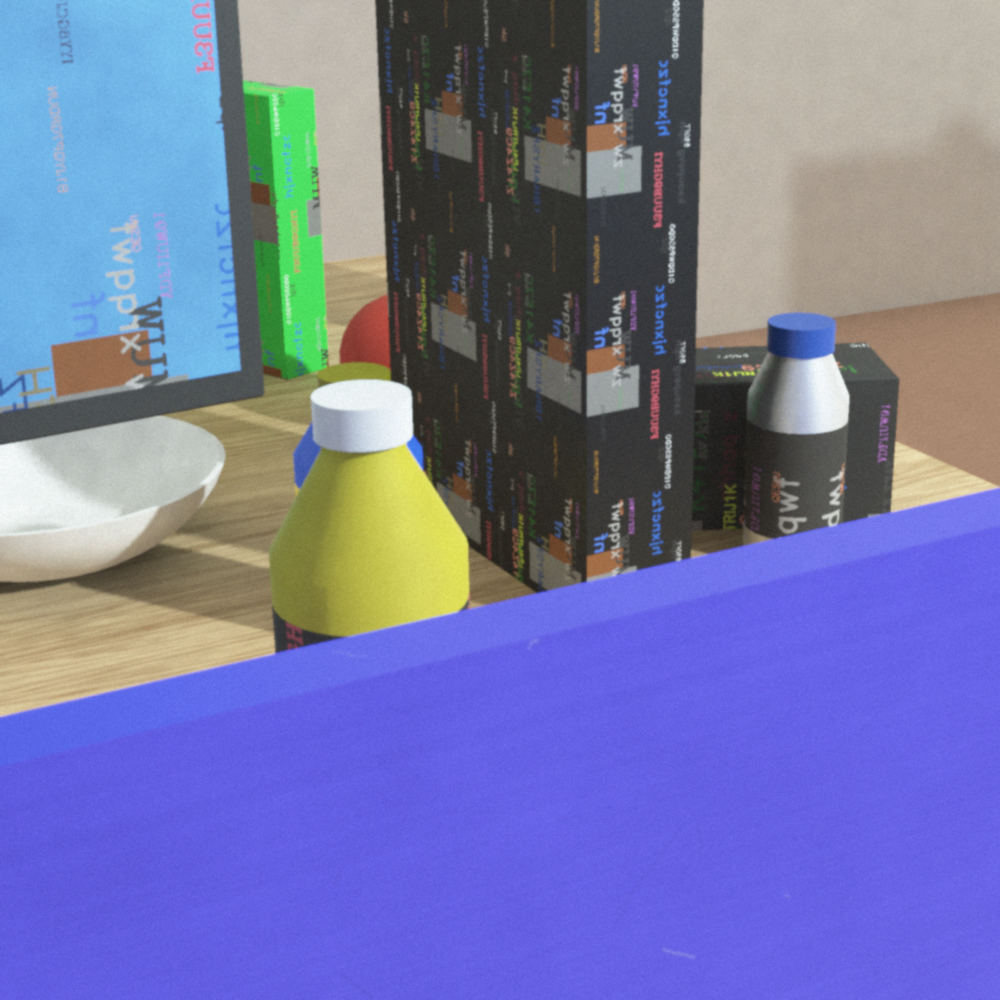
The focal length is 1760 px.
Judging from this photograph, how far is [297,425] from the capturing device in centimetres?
101.7

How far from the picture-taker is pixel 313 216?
108.5 cm

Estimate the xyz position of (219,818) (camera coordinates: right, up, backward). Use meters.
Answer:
(-0.057, -0.064, -0.356)

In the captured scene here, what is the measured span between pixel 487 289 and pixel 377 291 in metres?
0.543

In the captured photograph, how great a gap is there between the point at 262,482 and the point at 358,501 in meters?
0.416

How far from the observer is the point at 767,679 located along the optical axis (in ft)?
1.358

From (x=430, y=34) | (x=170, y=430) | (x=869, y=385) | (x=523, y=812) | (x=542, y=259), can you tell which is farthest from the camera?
(x=170, y=430)

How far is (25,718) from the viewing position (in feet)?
1.142

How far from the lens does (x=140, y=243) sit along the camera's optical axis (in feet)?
2.006

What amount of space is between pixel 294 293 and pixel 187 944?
2.494 feet

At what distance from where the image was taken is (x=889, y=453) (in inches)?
33.33

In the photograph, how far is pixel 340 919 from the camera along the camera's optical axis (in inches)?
14.89

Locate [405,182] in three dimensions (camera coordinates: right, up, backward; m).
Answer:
(-0.044, 0.149, -0.826)

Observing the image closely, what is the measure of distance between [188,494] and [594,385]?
20.1 centimetres

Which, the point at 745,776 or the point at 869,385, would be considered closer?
the point at 745,776

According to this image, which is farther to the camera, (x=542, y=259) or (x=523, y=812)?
(x=542, y=259)

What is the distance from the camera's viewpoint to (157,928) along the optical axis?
358 millimetres
